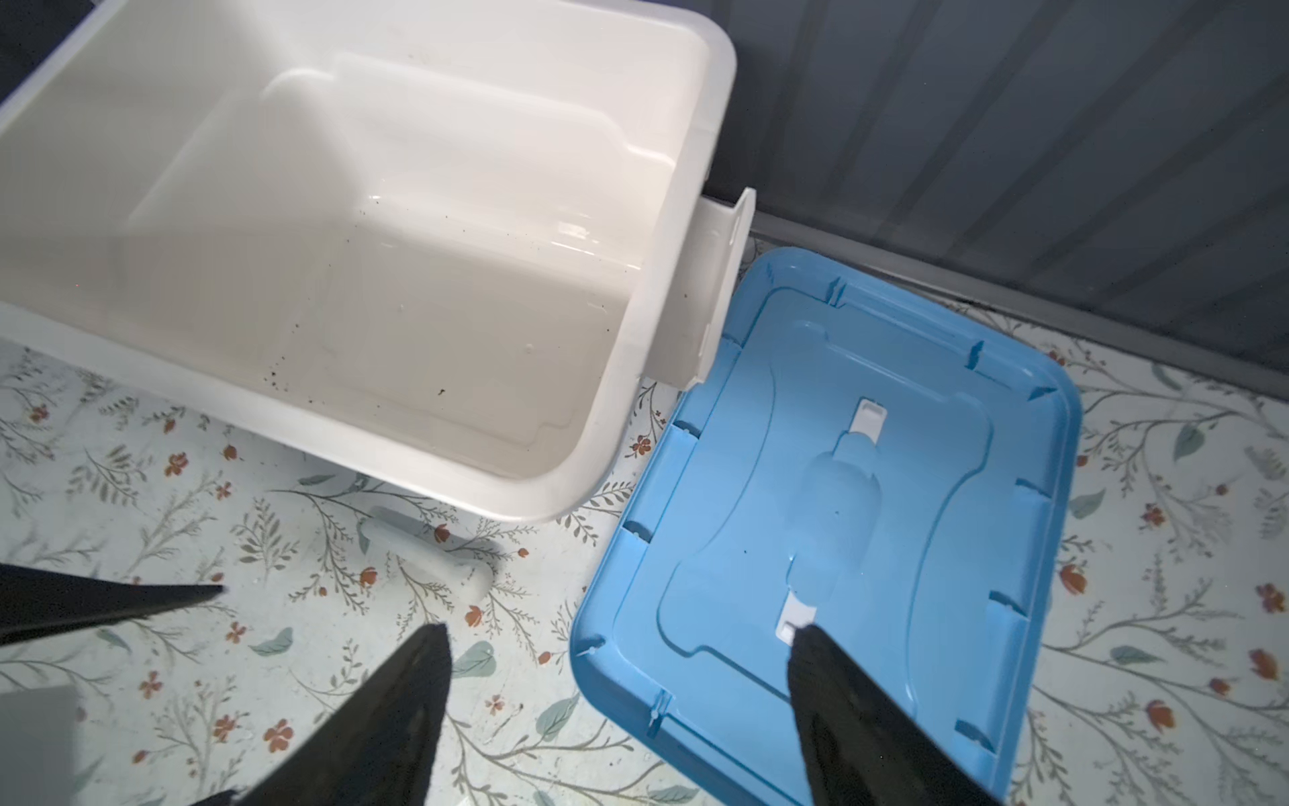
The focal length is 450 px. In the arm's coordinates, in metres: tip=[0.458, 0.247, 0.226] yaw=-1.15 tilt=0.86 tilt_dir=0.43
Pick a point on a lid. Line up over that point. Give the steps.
Lid: pixel (852, 494)
Spot straight below the gripper: (619, 612)
Offset right in the image ≈ 0.157 m
Offset up in the image ≈ 0.068 m
Image right, in the arm's axes = (cos(yaw), sin(yaw)) = (cos(-1.15), sin(-1.15)) = (0.408, -0.913)
Image up, in the arm's axes = (-sin(yaw), cos(yaw)) = (0.913, 0.408)
Move = offset right × image right + offset up × image up = 0.157 × (0.408, -0.913) + 0.068 × (0.913, 0.408) = (0.126, -0.116) m
Goal = tip + move = (0.458, 0.247) + (0.126, -0.116) = (0.584, 0.131) m
Length of the move = √(0.126² + (-0.116)²) = 0.171 m
Lined up already (within 0.02 m)? 0.171 ≥ 0.02, so no
